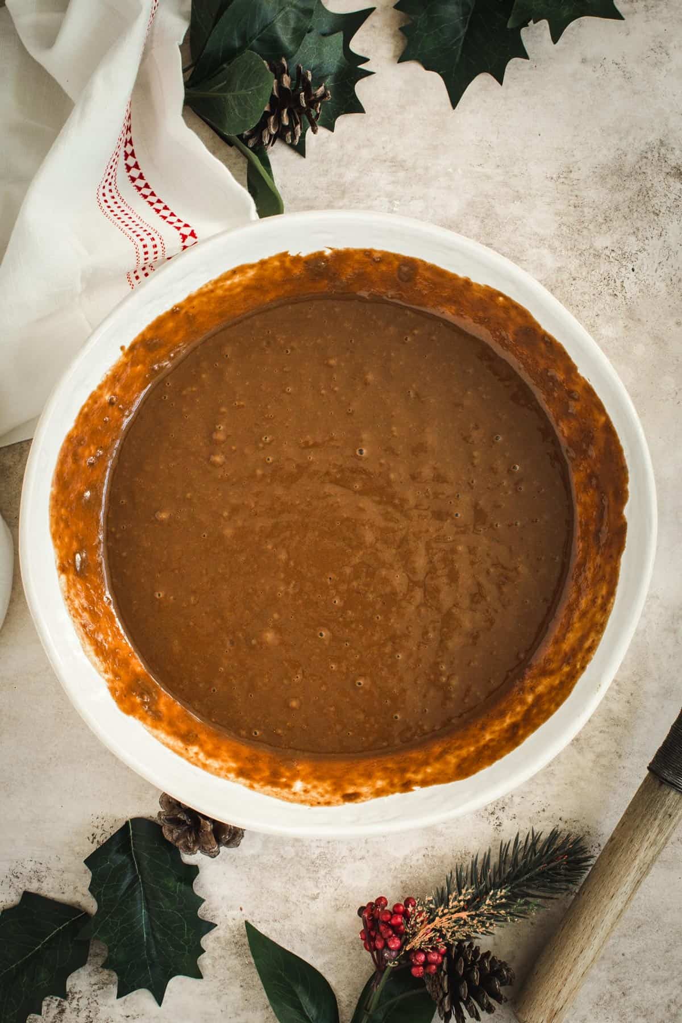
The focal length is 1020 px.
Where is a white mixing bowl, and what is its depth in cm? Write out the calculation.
Location: (173, 294)
Opposite edges: (265, 831), (393, 217)
Apparent size = sqrt((393 - 265)^2 + (831 - 217)^2) = 627 px
Physical size: about 28.2 cm
Distance from the camera = focal length * physical size / apparent size = 1020 * 28.2 / 627 = 45.9 cm
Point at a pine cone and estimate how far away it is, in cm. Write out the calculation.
Location: (287, 107)
Opposite edges: (252, 148), (310, 71)
Apparent size = sqrt((310 - 252)^2 + (148 - 71)^2) = 96 px
Physical size: about 4.5 cm
Distance from the camera = focal length * physical size / apparent size = 1020 * 4.5 / 96 = 47.8 cm
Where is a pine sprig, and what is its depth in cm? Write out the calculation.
Location: (499, 888)
Opposite edges: (405, 943), (585, 845)
Apparent size = sqrt((585 - 405)^2 + (943 - 845)^2) = 205 px
Physical size: about 10.0 cm
Distance from the camera = focal length * physical size / apparent size = 1020 * 10.0 / 205 = 49.8 cm
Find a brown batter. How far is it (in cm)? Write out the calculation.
Location: (361, 535)
Opposite edges: (58, 556), (627, 494)
Apparent size = sqrt((627 - 58)^2 + (556 - 494)^2) = 572 px
Physical size: about 27.3 cm
Distance from the camera = focal length * physical size / apparent size = 1020 * 27.3 / 572 = 48.7 cm
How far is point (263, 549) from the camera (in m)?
0.487
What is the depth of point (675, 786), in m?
0.477
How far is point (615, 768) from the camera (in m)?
0.513
